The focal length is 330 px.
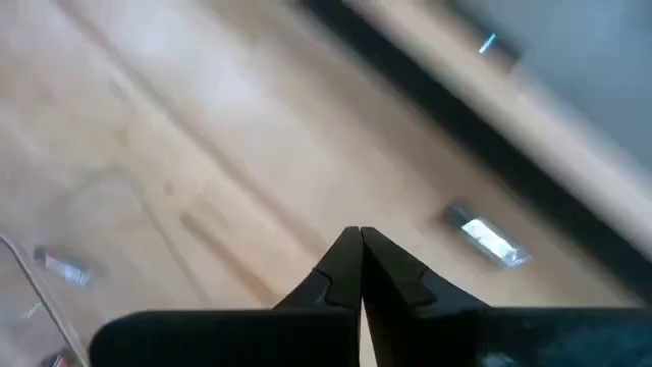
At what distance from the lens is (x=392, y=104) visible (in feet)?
0.567

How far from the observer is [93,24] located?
8.10 inches

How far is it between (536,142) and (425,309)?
5.36 inches

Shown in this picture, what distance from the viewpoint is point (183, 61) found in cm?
19.5

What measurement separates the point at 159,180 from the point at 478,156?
0.607 feet

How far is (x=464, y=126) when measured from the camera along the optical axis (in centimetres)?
16.5

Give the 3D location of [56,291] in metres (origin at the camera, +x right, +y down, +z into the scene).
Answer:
(-0.189, 0.074, 0.226)

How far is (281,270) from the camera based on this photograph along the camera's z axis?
0.193 meters

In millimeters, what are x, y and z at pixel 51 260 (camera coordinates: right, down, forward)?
(-192, 53, 225)

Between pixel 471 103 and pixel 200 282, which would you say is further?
pixel 200 282

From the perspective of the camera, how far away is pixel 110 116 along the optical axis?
20.8 centimetres

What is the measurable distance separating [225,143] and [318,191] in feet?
0.203

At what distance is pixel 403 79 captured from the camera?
0.556 ft

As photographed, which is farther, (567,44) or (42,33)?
(42,33)

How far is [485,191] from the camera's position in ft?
0.548

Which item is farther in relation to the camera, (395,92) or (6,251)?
(6,251)

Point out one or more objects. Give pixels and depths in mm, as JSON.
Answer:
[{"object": "silvery battery", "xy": [61, 267], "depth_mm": 224}]

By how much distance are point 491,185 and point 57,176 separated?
0.270m
